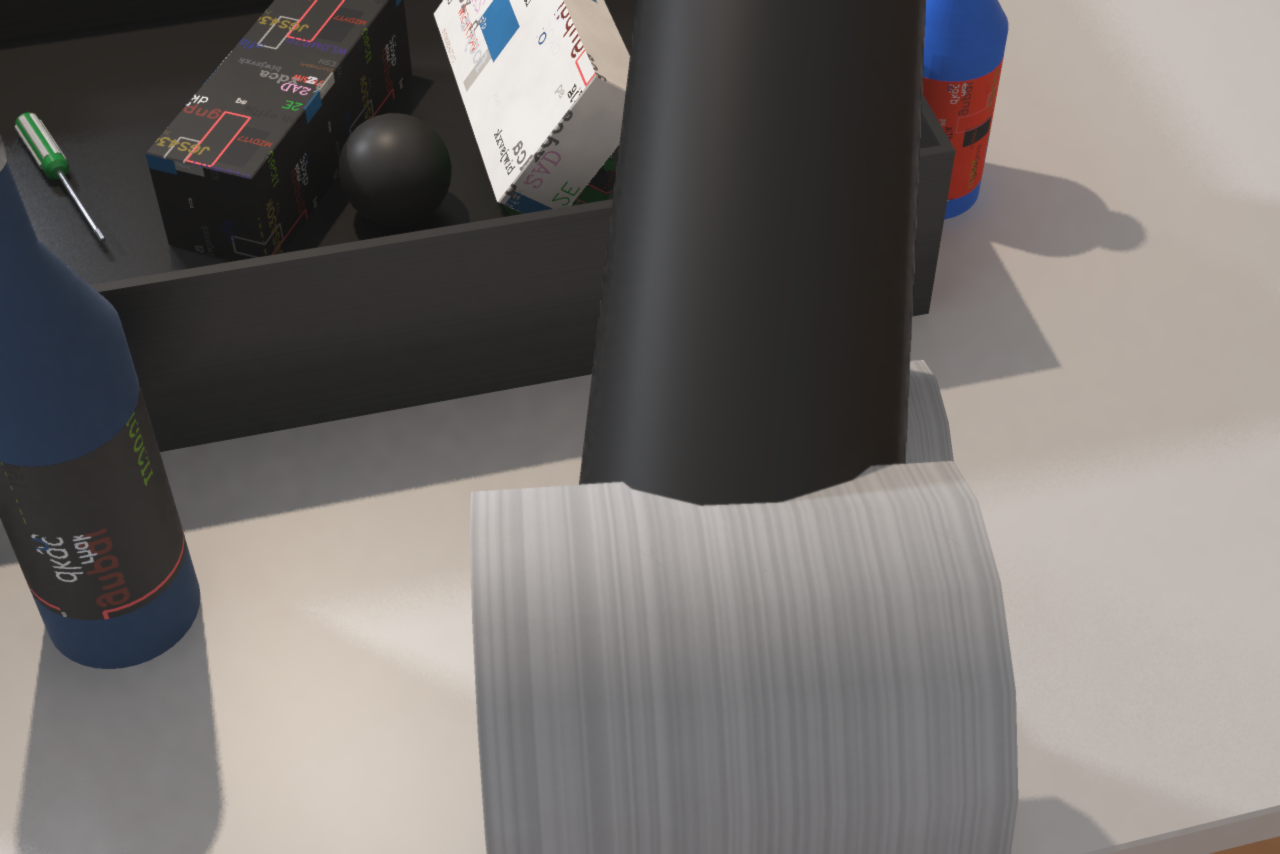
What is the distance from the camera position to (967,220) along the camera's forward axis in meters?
1.099

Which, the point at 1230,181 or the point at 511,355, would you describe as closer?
the point at 511,355

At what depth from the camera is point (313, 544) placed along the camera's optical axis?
3.051 ft

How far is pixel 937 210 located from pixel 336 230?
361mm

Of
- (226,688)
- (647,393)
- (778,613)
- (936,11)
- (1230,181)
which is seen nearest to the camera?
(778,613)

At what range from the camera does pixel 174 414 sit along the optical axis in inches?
37.60

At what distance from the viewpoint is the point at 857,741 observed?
37.6 cm

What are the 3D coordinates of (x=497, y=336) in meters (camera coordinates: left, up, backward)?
(0.077, 0.049, -0.972)

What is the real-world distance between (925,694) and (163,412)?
65.8cm

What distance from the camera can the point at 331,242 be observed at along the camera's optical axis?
1082 mm

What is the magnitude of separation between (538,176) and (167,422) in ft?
0.775

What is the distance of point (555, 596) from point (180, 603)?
539mm

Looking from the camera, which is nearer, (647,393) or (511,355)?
(647,393)

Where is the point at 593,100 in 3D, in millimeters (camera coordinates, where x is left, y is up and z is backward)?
(24, 169, -934)

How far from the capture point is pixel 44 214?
3.605ft

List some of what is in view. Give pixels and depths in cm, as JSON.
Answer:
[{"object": "screwdriver", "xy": [50, 159], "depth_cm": 111.0}]

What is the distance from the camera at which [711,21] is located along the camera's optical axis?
0.458m

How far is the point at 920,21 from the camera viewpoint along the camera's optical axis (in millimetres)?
486
